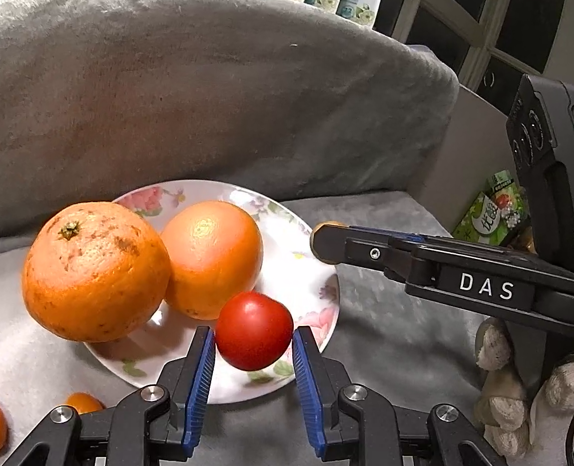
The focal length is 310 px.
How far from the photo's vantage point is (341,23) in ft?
0.710

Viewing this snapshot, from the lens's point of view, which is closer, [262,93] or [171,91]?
[171,91]

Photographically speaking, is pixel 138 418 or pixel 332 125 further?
pixel 332 125

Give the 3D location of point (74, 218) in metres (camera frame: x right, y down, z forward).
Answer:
(-0.091, -0.008, 0.110)

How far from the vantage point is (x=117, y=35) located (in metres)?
0.134

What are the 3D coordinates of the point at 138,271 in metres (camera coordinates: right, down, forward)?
(-0.059, 0.015, 0.113)

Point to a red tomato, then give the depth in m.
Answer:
(253, 331), 0.107 m

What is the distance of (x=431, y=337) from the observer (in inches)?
9.06

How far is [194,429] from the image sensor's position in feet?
0.218

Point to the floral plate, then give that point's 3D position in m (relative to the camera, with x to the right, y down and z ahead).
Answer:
(313,269), at (0.019, 0.026, 0.218)

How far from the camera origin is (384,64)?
26.2 cm

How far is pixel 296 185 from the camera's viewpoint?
0.312 metres

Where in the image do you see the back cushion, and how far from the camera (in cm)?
(140,94), 16.8 cm

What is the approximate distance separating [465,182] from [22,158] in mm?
692

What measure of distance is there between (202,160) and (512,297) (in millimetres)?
227

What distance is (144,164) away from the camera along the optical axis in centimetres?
20.7

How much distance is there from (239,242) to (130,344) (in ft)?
0.277

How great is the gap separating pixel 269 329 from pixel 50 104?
179mm

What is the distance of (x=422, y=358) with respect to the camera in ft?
0.692

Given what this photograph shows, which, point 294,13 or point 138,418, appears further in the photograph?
point 294,13
